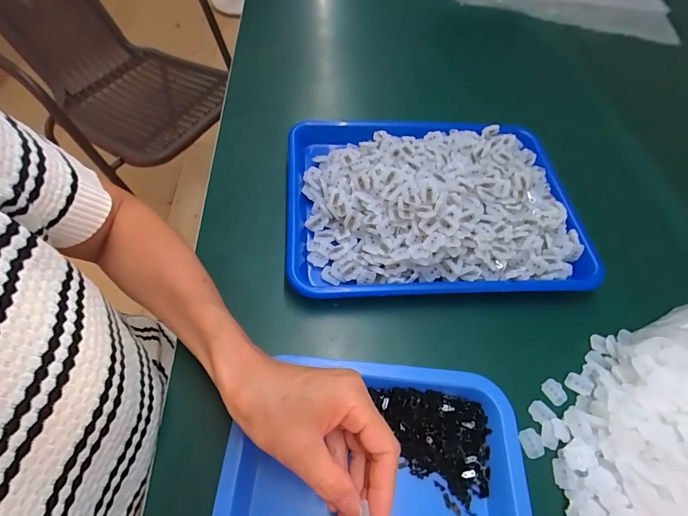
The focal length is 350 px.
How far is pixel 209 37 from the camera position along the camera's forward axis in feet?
6.01

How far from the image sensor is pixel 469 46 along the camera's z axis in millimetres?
857

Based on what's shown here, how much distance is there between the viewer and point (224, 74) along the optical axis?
1.04 metres

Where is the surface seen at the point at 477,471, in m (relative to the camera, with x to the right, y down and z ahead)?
(0.107, 0.171, 0.282)

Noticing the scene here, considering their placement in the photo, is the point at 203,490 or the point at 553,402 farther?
the point at 553,402

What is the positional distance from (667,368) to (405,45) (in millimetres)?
1039

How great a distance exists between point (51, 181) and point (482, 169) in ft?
1.32

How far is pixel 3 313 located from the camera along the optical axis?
18.4 cm

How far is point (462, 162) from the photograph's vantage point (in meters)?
0.41

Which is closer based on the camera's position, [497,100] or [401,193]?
[401,193]

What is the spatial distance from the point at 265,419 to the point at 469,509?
18.6 cm

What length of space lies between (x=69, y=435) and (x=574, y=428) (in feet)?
1.22

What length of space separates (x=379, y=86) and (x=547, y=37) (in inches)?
25.94

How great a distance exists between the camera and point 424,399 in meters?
0.30

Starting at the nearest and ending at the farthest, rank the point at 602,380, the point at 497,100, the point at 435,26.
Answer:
the point at 602,380 < the point at 435,26 < the point at 497,100

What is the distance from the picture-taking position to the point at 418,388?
11.87 inches

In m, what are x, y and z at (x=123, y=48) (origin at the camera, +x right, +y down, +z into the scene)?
(-0.649, -0.619, 1.038)

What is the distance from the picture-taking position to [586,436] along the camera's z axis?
11.72 inches

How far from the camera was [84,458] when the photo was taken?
21.1cm

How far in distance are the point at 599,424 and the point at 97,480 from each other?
0.38 metres

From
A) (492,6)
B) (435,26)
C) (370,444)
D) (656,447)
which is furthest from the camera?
(435,26)

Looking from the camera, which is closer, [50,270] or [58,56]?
[50,270]

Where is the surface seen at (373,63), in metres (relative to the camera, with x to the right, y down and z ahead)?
(0.104, -0.684, 1.237)
